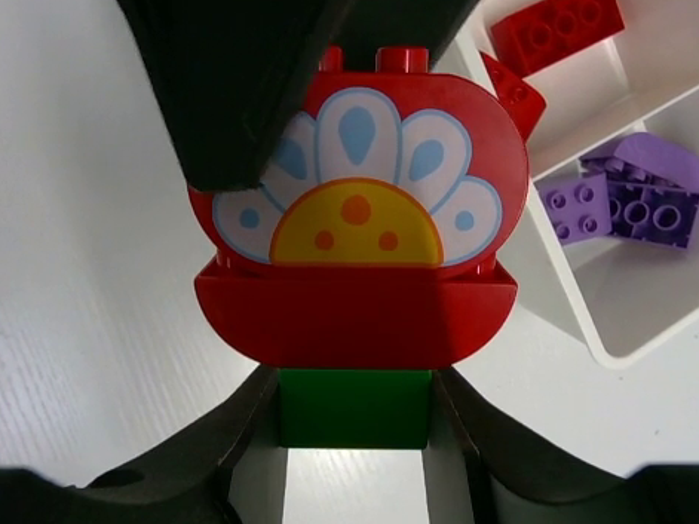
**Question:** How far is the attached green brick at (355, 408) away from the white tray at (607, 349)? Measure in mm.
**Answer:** 183 mm

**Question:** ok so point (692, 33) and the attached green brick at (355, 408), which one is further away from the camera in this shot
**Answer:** point (692, 33)

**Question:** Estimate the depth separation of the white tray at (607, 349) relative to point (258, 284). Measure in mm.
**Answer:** 149 mm

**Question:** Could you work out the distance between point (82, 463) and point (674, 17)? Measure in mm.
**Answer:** 378 mm

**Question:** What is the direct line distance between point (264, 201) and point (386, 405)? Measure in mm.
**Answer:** 49 mm

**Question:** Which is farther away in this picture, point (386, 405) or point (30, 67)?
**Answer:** point (30, 67)

